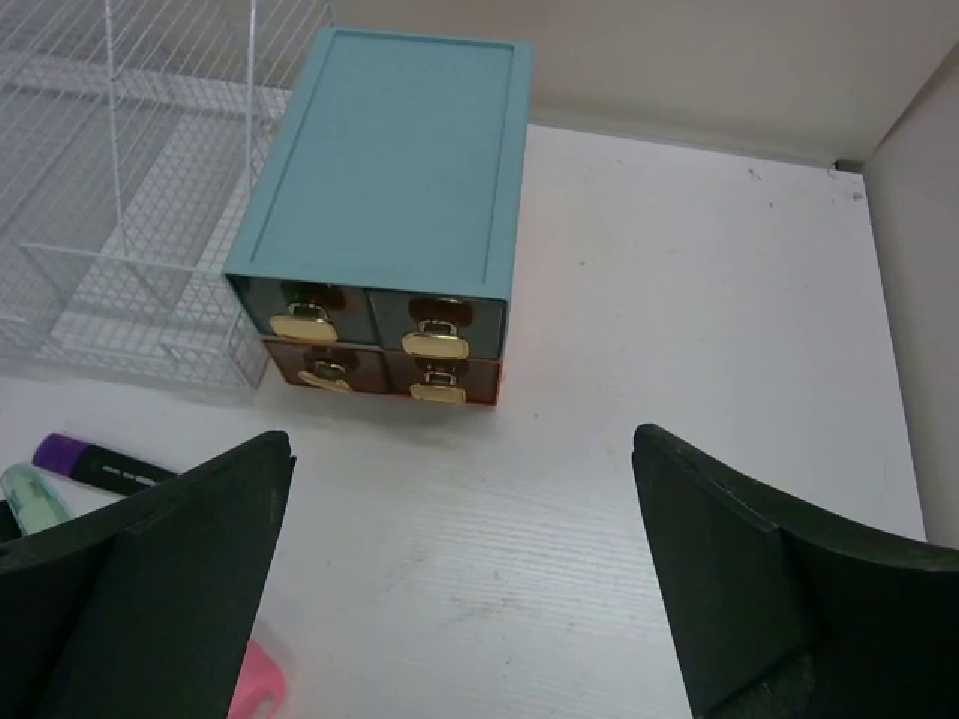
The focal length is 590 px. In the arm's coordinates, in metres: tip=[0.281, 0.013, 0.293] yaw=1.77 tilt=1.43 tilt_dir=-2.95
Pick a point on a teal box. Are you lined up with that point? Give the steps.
Teal box: pixel (378, 235)
Spot straight below the gripper: (466, 618)
Error right in the image ~ -0.051 m
Error up in the image ~ 0.185 m
Image right, in the arm's axes = (cos(yaw), sin(yaw)) = (cos(1.77), sin(1.77)) = (-0.198, 0.980)
Image up, in the arm's axes = (-sin(yaw), cos(yaw)) = (-0.980, -0.198)
Move = error right * image right + error up * image up = -0.051 * (-0.198, 0.980) + 0.185 * (-0.980, -0.198) = (-0.171, -0.087) m
Target = tip + move = (0.281, 0.013) + (-0.171, -0.087) = (0.110, -0.074) m
Distance to move = sqrt((-0.171)**2 + (-0.087)**2) = 0.192 m
Lined up (within 0.02 m)? 0.192 >= 0.02, so no
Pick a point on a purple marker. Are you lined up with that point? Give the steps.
Purple marker: pixel (108, 471)
Spot straight below the gripper: (466, 618)
Error right in the image ~ -0.249 m
Error up in the image ~ 0.093 m
Image right, in the arm's axes = (cos(yaw), sin(yaw)) = (cos(1.77), sin(1.77)) = (-0.198, 0.980)
Image up, in the arm's axes = (-sin(yaw), cos(yaw)) = (-0.980, -0.198)
Move = error right * image right + error up * image up = -0.249 * (-0.198, 0.980) + 0.093 * (-0.980, -0.198) = (-0.042, -0.262) m
Target = tip + move = (0.281, 0.013) + (-0.042, -0.262) = (0.239, -0.249) m
Distance to move = sqrt((-0.042)**2 + (-0.262)**2) = 0.265 m
Lined up (within 0.02 m)? 0.265 >= 0.02, so no
